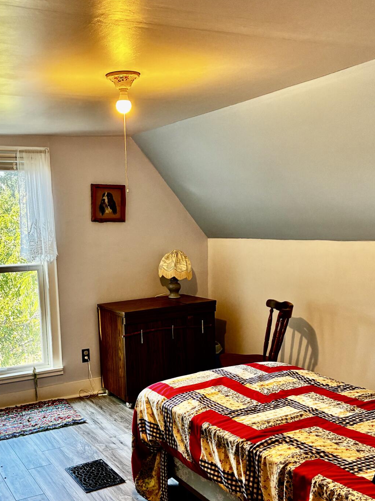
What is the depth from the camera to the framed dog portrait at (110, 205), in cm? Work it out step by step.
Edge pixels: (107, 184), (107, 222)
Actual span parallel to the image plane ≈ 31.6 cm
Span in pixels = 222 − 184 = 38 px
Focal length ≈ 550 px
Depth = focal length × actual span ÷ span in pixels = 550 × 31.6 ÷ 38 = 457.4 cm
